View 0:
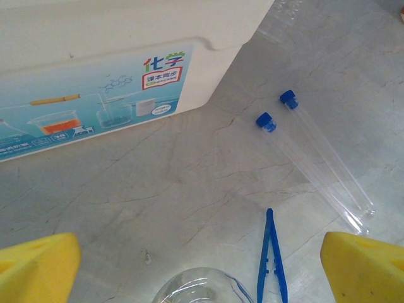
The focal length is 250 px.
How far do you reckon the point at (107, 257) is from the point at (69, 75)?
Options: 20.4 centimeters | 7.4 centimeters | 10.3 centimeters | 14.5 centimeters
14.5 centimeters
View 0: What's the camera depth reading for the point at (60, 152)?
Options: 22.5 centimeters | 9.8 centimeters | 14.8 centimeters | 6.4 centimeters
22.5 centimeters
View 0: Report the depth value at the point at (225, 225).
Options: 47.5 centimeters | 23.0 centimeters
23.0 centimeters
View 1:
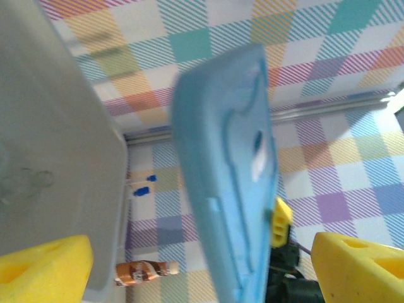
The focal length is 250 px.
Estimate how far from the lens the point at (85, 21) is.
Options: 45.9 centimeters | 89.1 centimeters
45.9 centimeters
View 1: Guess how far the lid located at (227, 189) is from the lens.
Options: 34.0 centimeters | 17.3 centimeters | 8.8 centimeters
17.3 centimeters
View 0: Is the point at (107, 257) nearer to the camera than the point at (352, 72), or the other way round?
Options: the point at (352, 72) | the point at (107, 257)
the point at (107, 257)
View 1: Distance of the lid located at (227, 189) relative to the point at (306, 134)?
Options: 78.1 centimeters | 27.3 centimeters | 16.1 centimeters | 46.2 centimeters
78.1 centimeters
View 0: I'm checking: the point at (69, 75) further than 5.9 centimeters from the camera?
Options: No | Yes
Yes
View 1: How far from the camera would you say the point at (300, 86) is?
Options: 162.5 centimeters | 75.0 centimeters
75.0 centimeters
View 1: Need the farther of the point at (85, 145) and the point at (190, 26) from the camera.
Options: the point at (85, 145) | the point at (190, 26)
the point at (190, 26)
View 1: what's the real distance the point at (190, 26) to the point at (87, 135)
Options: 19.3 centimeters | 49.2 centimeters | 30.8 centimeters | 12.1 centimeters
30.8 centimeters
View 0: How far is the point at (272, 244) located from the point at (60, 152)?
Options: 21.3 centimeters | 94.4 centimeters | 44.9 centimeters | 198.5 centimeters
21.3 centimeters
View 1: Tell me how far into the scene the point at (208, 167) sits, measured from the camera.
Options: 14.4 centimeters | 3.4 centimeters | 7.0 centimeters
14.4 centimeters
